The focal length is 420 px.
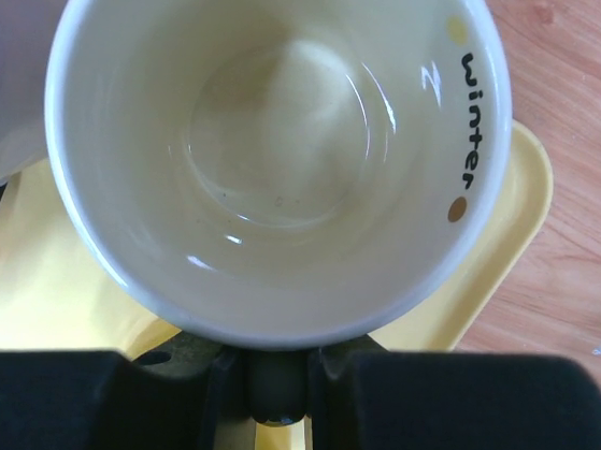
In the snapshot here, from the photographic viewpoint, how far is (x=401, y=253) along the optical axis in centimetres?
9.1

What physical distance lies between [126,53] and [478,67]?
0.228 feet

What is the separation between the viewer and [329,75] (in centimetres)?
15.1

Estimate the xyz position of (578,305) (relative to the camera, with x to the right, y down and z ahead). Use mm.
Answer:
(137, 40, 203)

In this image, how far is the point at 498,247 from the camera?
186 millimetres

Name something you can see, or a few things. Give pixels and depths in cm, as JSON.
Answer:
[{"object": "yellow tray", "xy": [514, 219], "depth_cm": 18.2}, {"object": "cream cup", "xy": [283, 134], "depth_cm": 15.9}]

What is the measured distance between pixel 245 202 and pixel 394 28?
8.2 cm

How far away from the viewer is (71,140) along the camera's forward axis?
2.83 inches

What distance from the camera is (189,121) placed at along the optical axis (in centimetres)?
15.1

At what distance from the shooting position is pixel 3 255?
0.630 feet

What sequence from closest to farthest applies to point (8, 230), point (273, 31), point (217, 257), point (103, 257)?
1. point (103, 257)
2. point (217, 257)
3. point (273, 31)
4. point (8, 230)

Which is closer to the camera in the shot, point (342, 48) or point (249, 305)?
point (249, 305)

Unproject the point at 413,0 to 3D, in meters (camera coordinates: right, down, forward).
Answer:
(0.023, -0.046, 0.085)

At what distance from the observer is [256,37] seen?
0.453 feet

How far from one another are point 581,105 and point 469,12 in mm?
129

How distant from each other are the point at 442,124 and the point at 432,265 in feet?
0.11

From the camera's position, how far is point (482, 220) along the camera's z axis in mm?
78

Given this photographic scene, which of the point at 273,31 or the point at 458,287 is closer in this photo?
the point at 273,31
